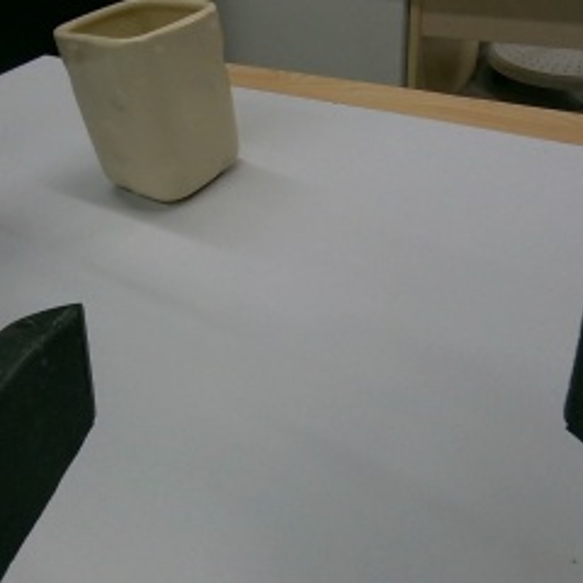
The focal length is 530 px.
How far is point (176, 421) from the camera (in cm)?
22.8
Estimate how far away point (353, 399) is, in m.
0.227
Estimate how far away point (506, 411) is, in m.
0.215
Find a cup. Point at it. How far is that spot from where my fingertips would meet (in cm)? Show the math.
Where the fingertips would meet: at (322, 331), depth ≈ 11.2 cm
Cup: at (144, 47), depth ≈ 28.3 cm
Forward = object depth - fingertip depth = 28.3 - 11.2 = 17.1 cm
Right of the fingertips ≈ -8.2 cm
Down from the fingertips ≈ -14.1 cm
Straight-line distance = sqrt(forward^2 + right^2 + down^2) = sqrt(17.1^2 + (-8.2)^2 + (-14.1)^2) = 23.6 cm
